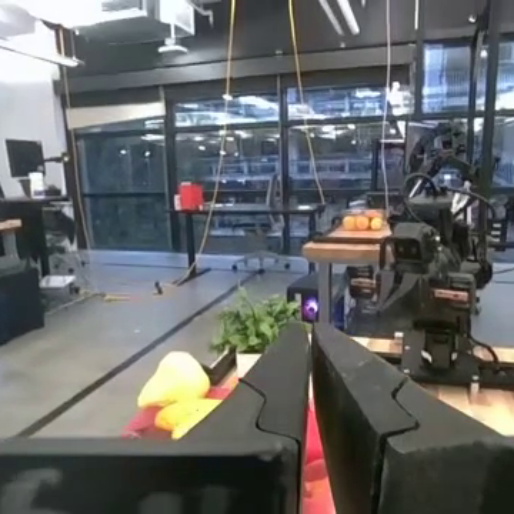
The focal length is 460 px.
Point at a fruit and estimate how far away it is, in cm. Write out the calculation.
Pixel: (179, 380)
Opposite edges: (145, 384), (203, 371)
Size in pixels = √((203 - 145)² + (384 - 371)²) = 59 px
Actual size ≈ 7.7 cm
Depth = focal length × actual size / size in pixels = 460 × 7.7 / 59 = 60.0 cm
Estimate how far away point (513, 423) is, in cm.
64.7
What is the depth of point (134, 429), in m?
0.541
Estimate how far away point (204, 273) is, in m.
5.093
